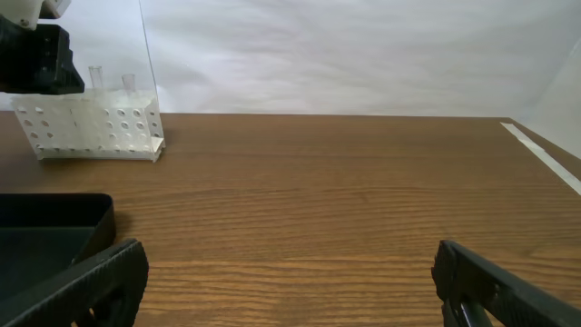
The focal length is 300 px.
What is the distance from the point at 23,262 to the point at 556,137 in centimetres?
88.7

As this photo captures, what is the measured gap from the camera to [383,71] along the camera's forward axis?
1.954ft

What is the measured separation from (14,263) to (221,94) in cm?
41.5

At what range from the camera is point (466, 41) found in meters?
0.573

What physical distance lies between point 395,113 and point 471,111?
176mm

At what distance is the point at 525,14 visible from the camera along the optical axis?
1.819ft

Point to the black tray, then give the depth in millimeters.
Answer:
(50, 233), 316 millimeters

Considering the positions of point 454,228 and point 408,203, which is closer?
point 454,228

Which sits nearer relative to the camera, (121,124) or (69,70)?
(69,70)

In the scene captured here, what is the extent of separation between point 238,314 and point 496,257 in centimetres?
28.3

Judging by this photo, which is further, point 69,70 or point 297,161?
point 297,161

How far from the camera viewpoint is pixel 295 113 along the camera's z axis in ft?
2.073

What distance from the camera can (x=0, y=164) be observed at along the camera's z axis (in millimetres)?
426

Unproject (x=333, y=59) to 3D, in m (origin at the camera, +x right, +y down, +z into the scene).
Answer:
(0.083, -0.209, 0.576)

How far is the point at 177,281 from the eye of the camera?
28.0cm

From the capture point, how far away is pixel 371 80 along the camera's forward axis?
23.80 inches

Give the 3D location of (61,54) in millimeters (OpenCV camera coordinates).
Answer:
(-245, -119, 313)

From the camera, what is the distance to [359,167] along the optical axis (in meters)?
0.469
